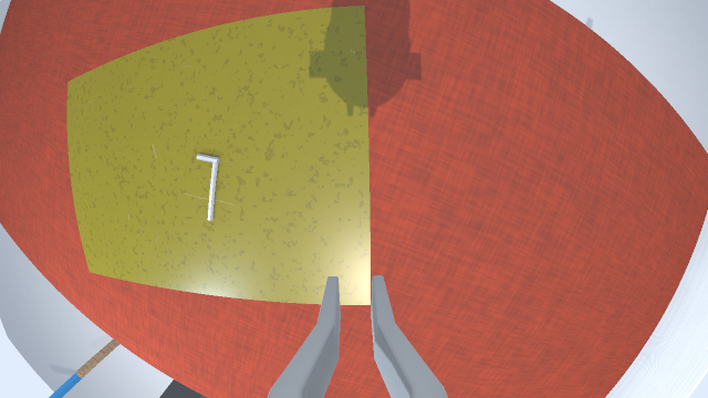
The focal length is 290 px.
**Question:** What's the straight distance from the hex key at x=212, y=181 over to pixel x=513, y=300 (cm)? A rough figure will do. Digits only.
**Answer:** 36

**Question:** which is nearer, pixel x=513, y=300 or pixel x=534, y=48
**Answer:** pixel x=534, y=48

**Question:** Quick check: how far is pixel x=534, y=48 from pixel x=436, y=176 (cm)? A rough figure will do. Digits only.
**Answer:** 18

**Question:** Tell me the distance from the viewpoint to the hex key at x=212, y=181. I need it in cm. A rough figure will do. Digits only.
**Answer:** 28

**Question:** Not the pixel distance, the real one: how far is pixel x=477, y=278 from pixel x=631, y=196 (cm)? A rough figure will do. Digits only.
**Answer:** 24

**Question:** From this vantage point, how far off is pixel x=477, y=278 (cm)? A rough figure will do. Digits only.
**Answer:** 29

